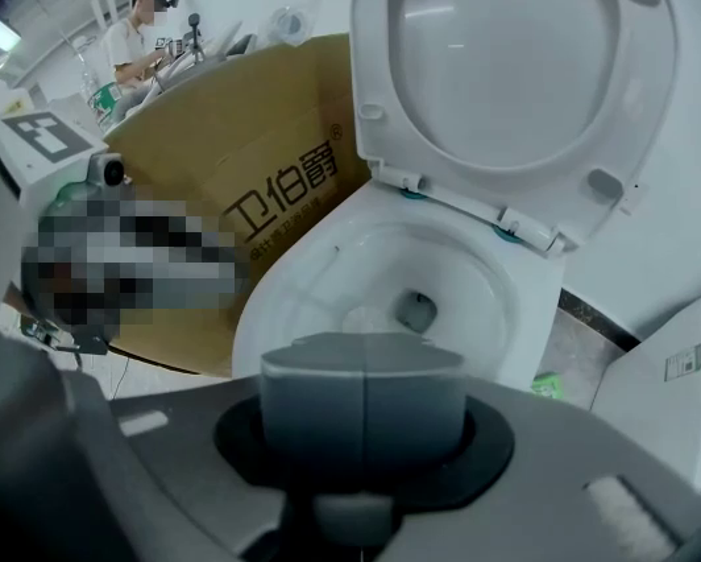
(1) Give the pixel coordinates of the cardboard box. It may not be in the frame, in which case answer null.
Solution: x=272, y=132
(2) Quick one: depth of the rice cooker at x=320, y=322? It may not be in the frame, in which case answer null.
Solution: null
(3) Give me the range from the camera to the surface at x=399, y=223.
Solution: It's 12.5 in away.
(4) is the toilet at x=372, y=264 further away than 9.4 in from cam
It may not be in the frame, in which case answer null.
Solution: Yes
